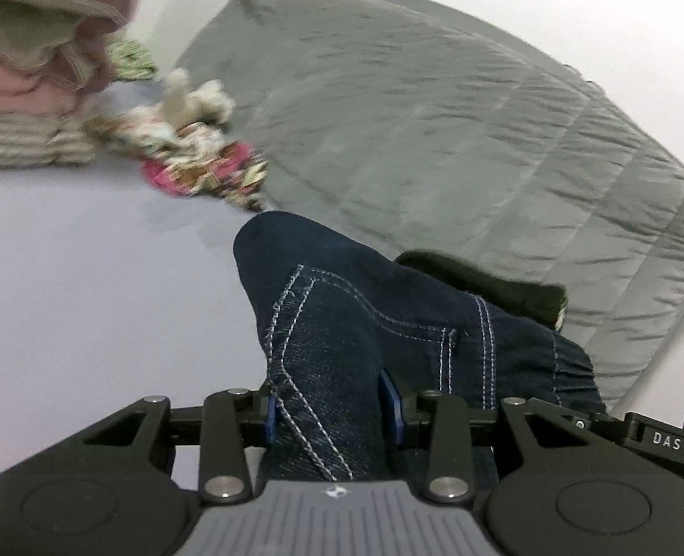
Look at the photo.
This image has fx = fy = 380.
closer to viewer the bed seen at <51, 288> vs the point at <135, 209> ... bed seen at <51, 288>
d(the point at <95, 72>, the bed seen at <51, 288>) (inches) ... 19.8
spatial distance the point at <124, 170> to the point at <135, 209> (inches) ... 6.3
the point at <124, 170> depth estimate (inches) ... 26.5
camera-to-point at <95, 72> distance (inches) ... 22.5
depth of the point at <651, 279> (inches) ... 20.3
